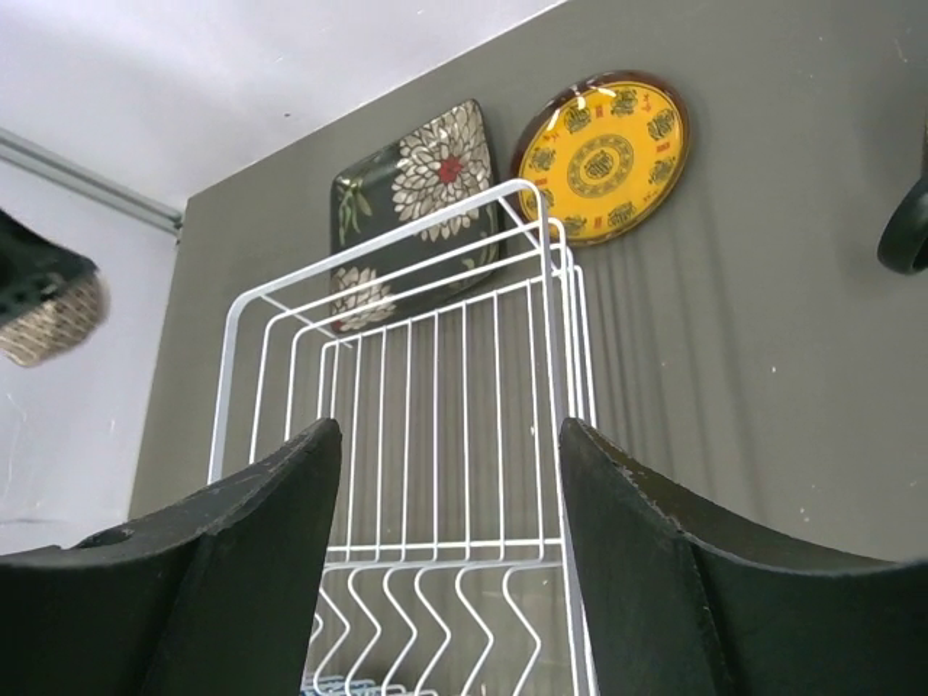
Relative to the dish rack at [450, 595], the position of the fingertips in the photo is higher.
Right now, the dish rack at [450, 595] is 13in from the gripper tips.
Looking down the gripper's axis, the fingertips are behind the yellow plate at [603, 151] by 13in.
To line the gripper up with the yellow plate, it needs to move 5in to the right.
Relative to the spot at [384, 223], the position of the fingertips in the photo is lower.
